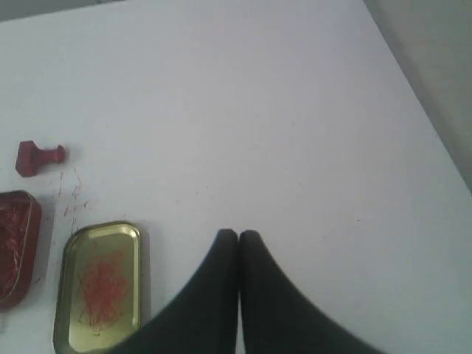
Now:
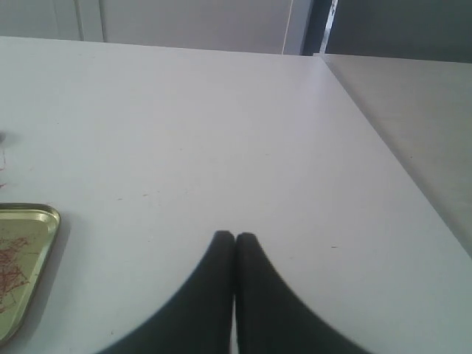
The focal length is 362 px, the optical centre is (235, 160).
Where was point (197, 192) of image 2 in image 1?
[240, 182]
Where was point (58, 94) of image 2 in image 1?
[96, 90]
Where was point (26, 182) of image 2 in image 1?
[102, 196]
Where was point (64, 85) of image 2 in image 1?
[98, 77]
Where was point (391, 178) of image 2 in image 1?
[418, 134]
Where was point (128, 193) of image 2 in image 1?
[184, 194]
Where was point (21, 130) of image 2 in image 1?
[80, 140]
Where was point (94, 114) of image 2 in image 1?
[133, 109]
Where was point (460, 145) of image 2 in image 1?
out of view
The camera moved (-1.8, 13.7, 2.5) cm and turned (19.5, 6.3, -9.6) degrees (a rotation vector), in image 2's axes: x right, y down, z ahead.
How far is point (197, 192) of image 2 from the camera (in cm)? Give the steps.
Match in image 1: (240, 182)
Lens distortion: small
With the camera's turn undone = (240, 182) rotated by (-19.5, -6.3, 9.6) degrees = (183, 311)
Parallax in y = 311 - 192 = 119 px
Pixels from centre = 311 - 160 = 151 px
Depth = (focal length * move down - pixels from centre * move ahead) / parallax = (362 * 13.7 - 151 * 2.5) / 119 = (4959.4 - 377.5) / 119 = 4581.9 / 119 = 38.5 cm
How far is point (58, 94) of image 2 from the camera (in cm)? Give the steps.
Match in image 1: (96, 90)
Lens distortion: small
With the camera's turn undone = (96, 90) rotated by (-19.5, -6.3, 9.6) degrees = (55, 187)
Parallax in y = 187 - 94 = 93 px
Pixels from centre = 187 - 160 = 27 px
Depth = (focal length * move down - pixels from centre * move ahead) / parallax = (362 * 13.7 - 27 * 2.5) / 93 = (4959.4 - 67.5) / 93 = 4891.9 / 93 = 52.6 cm
